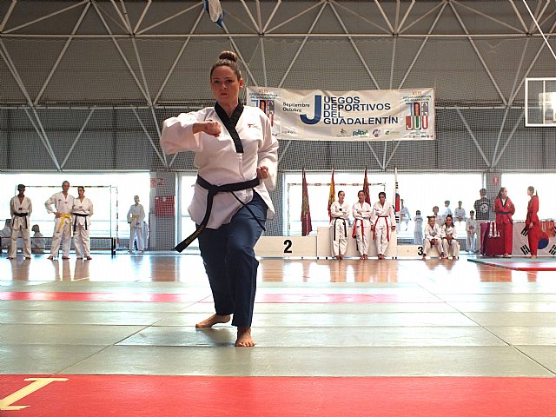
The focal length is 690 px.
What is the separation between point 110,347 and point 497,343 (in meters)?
2.09

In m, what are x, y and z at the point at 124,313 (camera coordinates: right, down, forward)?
(-1.17, 0.80, 5.23)

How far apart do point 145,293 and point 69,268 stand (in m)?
5.65

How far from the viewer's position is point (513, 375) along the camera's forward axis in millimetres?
2932

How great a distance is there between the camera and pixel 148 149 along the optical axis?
2262 cm

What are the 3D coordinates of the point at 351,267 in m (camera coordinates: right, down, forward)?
(1.32, 1.05, 12.38)

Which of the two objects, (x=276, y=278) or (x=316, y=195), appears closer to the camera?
(x=276, y=278)

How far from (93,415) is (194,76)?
62.4 ft

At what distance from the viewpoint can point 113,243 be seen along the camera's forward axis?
1875 centimetres

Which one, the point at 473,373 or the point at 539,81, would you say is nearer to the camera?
the point at 473,373

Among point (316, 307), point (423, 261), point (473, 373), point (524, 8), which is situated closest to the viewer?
point (473, 373)

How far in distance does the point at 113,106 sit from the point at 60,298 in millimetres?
15385

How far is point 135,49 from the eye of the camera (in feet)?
61.9

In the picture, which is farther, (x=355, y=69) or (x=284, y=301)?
(x=355, y=69)

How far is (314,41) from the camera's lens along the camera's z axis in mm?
20406

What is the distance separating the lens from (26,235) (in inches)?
639

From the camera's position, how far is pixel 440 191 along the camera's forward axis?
2292cm

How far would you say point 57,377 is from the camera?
2.91 meters

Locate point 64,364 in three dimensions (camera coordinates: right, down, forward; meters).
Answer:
(-0.99, 0.73, 3.21)

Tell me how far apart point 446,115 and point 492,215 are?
11.3ft

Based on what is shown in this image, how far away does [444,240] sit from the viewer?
56.4 ft

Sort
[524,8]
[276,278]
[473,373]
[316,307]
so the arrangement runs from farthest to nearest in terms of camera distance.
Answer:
[524,8]
[276,278]
[316,307]
[473,373]

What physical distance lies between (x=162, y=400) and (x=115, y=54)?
19282 millimetres
